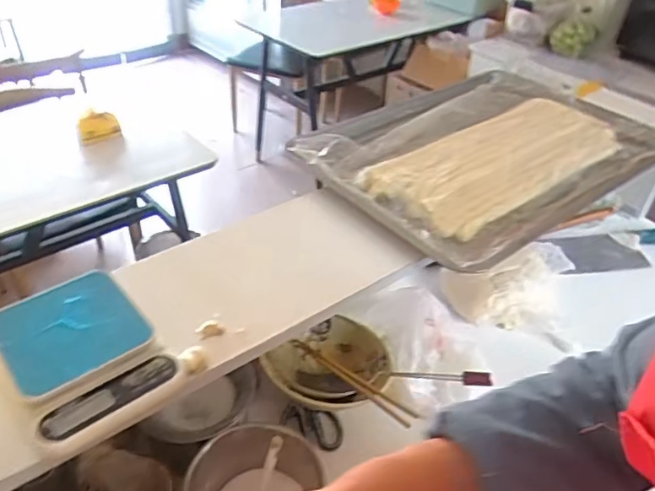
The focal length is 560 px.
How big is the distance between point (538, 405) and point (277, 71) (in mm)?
2305

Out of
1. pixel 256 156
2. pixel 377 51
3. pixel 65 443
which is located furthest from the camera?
pixel 256 156

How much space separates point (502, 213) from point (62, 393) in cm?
57.9

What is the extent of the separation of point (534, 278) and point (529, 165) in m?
0.193

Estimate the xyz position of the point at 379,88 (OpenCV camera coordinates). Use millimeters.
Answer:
(243, -740, 2642)

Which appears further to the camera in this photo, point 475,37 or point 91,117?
point 475,37

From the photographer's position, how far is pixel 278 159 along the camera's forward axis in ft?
7.642

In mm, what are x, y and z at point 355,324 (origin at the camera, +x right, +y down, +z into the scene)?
(44, 123, 872)

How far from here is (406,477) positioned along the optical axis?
356 mm

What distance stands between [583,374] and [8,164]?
1.754 meters

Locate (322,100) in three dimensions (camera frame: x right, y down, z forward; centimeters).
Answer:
(-2.6, -66.0, 255.2)

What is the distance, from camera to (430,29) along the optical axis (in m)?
2.160

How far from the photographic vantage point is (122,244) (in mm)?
1919

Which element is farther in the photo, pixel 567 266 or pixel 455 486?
pixel 567 266

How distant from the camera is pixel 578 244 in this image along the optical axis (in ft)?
3.611

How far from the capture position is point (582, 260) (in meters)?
1.067

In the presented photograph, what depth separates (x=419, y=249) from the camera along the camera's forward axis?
0.701 metres

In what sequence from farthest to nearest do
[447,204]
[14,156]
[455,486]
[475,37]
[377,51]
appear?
[377,51], [475,37], [14,156], [447,204], [455,486]

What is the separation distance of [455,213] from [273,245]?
250 millimetres

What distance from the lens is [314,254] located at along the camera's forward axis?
693mm

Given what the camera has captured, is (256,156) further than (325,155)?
Yes

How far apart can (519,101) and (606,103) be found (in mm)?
166

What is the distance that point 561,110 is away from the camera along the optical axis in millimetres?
978
